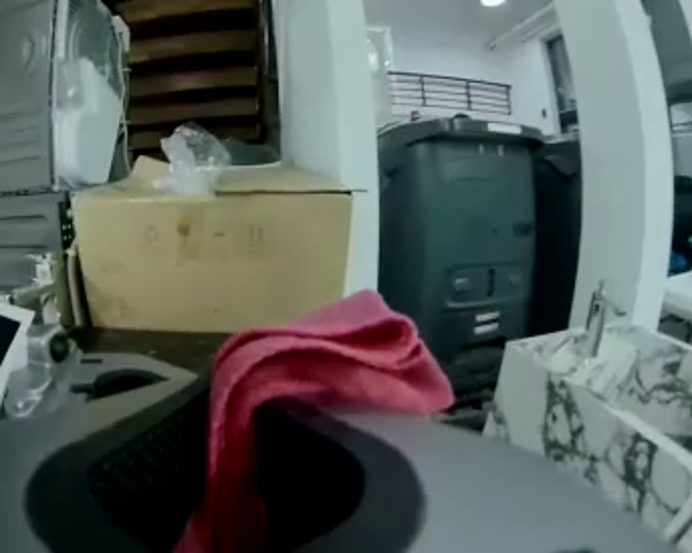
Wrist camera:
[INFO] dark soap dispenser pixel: not visible
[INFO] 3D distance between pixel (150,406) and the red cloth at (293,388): 37 mm
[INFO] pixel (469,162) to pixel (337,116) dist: 447 mm
